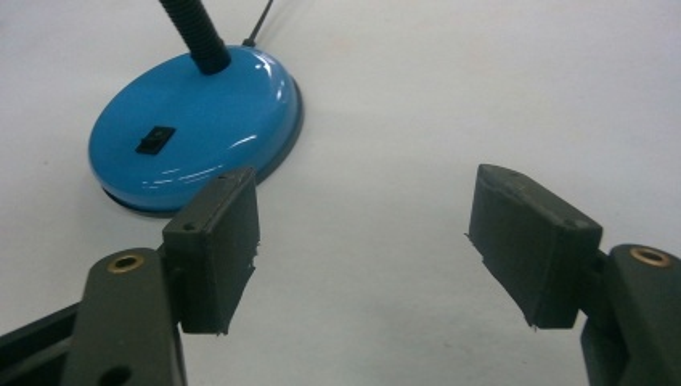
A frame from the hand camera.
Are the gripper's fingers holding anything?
No, there is nothing between the fingers.
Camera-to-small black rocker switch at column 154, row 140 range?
204 millimetres
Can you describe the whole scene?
Two dark gripper fingers reach in from the bottom corners, with a gap between them. Behind the left finger is a glossy blue round base with a black switch, a ribbed black neck and a dark cord. The rest of the view is a plain, whitish surface.
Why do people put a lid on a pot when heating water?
A lid keeps heat in, so the water boils sooner.
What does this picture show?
It shows the open jaws of a dark gripper over a pale surface, with the round blue base of what looks like a desk lamp nearby.
